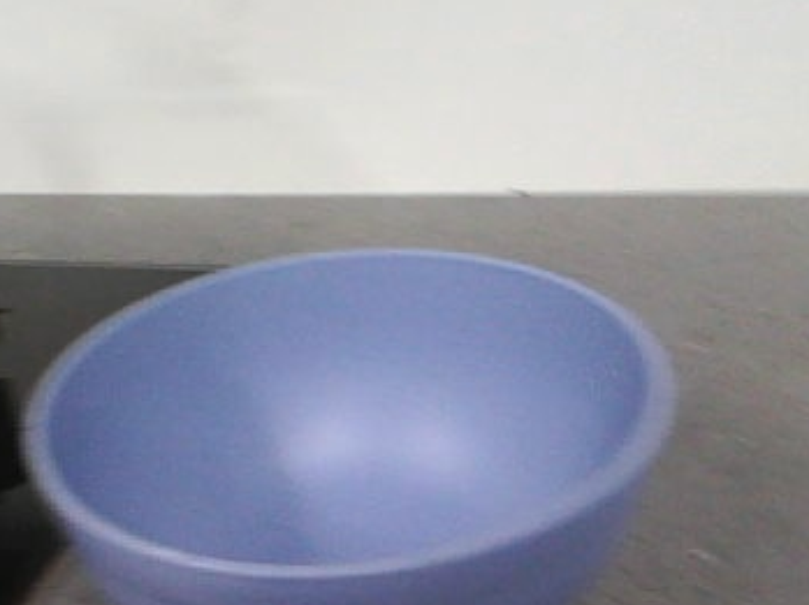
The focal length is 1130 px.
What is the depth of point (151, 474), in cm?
32.2
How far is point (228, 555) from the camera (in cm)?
31.3
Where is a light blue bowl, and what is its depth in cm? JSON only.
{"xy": [395, 443], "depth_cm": 33.7}
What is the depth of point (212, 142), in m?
0.579
